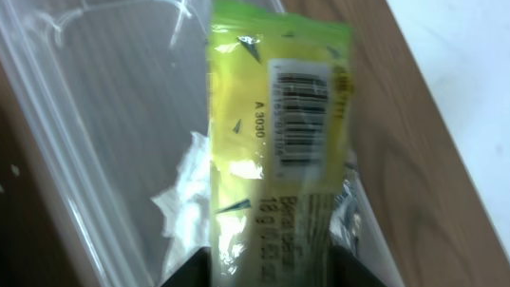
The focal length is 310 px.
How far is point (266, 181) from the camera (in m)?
0.080
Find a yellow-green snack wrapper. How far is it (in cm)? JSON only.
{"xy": [277, 53], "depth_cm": 7.9}
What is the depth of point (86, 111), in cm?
21.9
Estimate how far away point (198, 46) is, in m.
0.257
